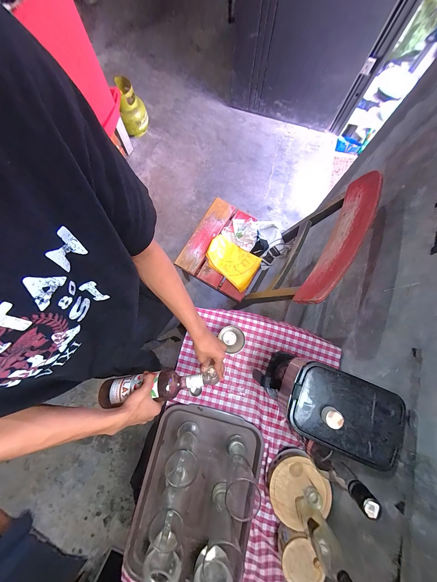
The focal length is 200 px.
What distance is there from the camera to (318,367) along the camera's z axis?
1.256ft

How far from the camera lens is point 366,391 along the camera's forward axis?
367 mm

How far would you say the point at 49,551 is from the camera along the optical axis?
3.356 ft

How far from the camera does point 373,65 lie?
1.022 meters

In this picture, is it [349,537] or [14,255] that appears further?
[349,537]

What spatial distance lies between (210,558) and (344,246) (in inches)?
33.20

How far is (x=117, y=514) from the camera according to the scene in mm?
1085

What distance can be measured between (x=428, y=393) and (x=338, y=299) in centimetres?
38.3

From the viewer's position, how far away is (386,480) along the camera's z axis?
0.400 meters

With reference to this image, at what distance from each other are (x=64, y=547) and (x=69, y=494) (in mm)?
228

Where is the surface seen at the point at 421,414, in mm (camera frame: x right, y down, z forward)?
(376, 229, 370)

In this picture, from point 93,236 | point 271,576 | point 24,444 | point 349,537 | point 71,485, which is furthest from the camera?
point 71,485

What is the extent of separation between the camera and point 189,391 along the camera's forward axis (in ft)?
1.964

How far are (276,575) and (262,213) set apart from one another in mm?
1592

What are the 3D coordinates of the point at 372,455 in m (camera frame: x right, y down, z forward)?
(0.266, 0.285, 0.346)

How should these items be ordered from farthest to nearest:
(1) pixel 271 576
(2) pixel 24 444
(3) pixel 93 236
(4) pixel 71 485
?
(4) pixel 71 485, (1) pixel 271 576, (2) pixel 24 444, (3) pixel 93 236

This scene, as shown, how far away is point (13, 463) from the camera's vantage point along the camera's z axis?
3.610 ft

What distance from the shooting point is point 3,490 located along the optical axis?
1.072 metres

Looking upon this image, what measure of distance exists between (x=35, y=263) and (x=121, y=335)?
211 mm

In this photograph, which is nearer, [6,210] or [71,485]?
[6,210]

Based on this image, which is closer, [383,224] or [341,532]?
[341,532]

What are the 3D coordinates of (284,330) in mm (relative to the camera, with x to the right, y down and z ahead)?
(212, 126, 637)

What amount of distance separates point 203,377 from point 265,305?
93.3 centimetres
